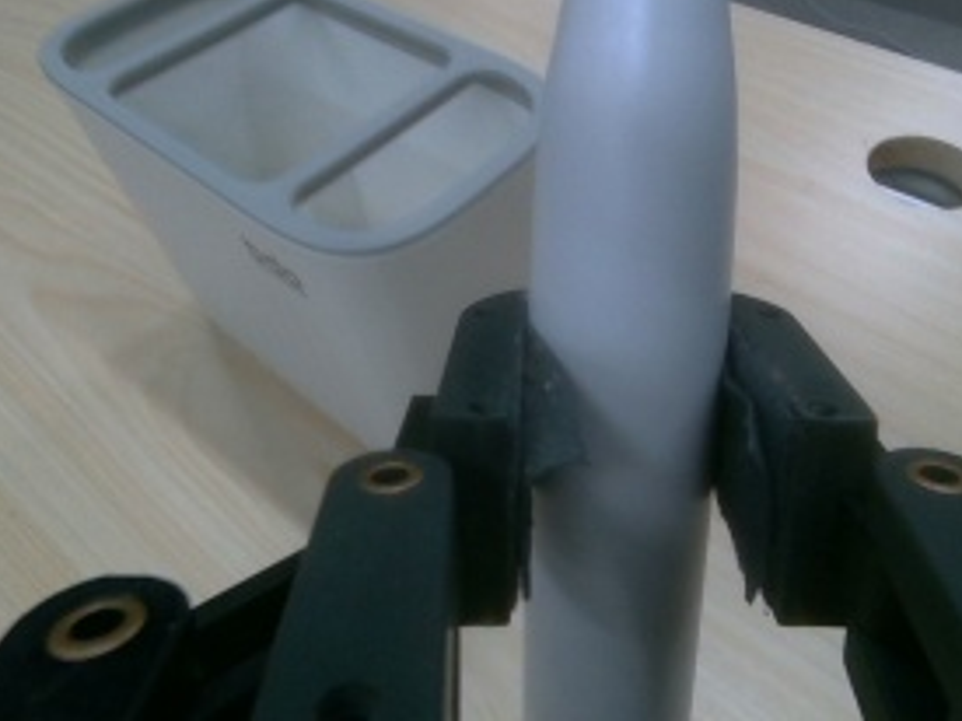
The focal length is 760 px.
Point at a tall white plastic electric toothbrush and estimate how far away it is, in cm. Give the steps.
Pixel: (634, 197)
Opposite edges: (529, 296), (725, 305)
Apparent size = √((725 − 529)² + (305 − 296)²) = 196 px
Real size ≈ 2.3 cm
Depth = focal length × real size / apparent size = 760 × 2.3 / 196 = 8.9 cm
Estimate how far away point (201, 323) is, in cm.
29.3
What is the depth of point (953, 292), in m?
0.29
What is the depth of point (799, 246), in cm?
30.8
